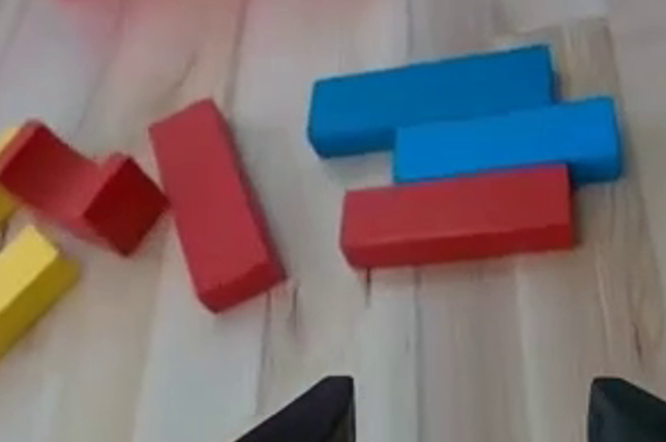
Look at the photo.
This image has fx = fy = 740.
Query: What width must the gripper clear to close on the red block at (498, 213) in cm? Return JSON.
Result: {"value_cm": 2.6}
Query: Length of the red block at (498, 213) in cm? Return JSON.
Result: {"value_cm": 7.5}
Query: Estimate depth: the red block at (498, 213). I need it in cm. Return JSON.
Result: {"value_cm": 23.5}
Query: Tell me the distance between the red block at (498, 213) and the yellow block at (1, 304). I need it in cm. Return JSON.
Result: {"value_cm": 18.3}
